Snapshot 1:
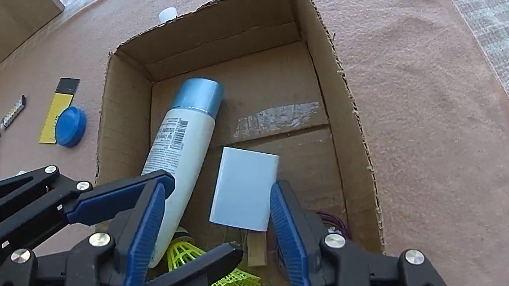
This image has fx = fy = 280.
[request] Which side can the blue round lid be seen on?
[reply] left
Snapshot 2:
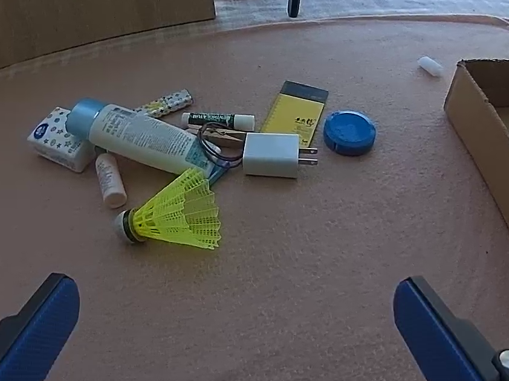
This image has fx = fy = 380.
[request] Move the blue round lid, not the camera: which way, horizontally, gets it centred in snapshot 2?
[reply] left
